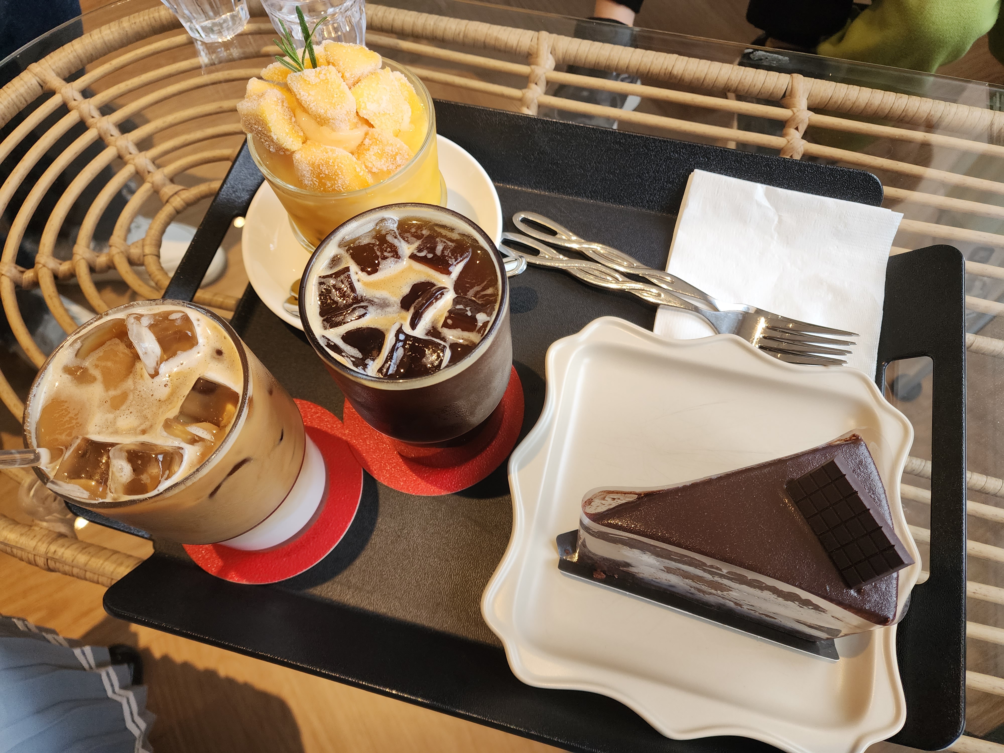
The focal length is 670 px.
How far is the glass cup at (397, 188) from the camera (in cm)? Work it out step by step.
Edge pixels: (268, 183), (430, 95)
Physical span ≈ 10.3 cm
Span in the image = √((430 - 268)² + (183 - 95)²) = 184 px
Distance from the camera = focal length · physical span / span in the image = 670 · 10.3 / 184 = 37.5 cm
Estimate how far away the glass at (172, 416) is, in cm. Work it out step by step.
Edge pixels: (23, 421), (303, 421)
Physical span ≈ 12.1 cm
Span in the image = 303 - 23 = 280 px
Distance from the camera = focal length · physical span / span in the image = 670 · 12.1 / 280 = 29.0 cm
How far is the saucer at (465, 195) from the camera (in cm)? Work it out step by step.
Edge pixels: (247, 275), (486, 172)
Physical span ≈ 15.5 cm
Span in the image = √((486 - 247)² + (275 - 172)²) = 260 px
Distance from the camera = focal length · physical span / span in the image = 670 · 15.5 / 260 = 39.9 cm
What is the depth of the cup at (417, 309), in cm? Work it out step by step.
Edge pixels: (417, 203), (417, 446)
Physical span ≈ 11.0 cm
Span in the image = 446 - 203 = 243 px
Distance from the camera = focal length · physical span / span in the image = 670 · 11.0 / 243 = 30.3 cm
